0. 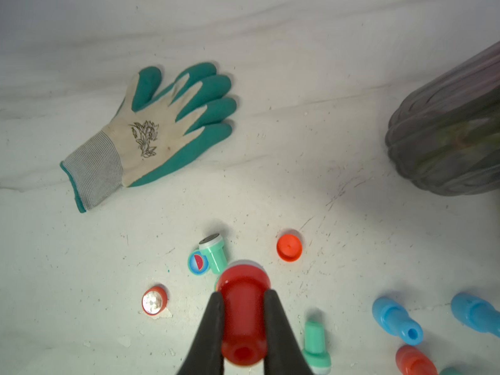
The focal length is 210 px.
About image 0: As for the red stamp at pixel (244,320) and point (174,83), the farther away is point (174,83).
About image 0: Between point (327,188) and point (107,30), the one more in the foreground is point (327,188).
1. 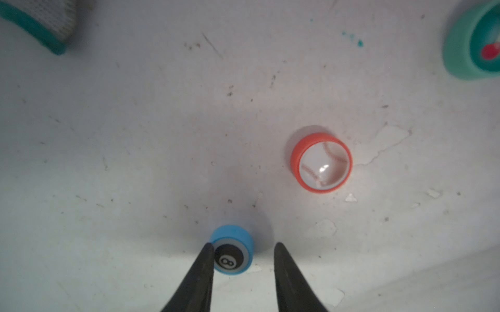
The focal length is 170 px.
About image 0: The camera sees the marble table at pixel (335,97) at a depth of 245mm.
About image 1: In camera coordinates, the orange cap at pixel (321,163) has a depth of 79mm.
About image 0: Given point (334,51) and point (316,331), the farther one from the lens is point (334,51).
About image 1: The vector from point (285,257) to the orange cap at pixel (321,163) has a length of 44mm.
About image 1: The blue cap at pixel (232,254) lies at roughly 92mm from the camera.
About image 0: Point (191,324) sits 229mm from the camera.
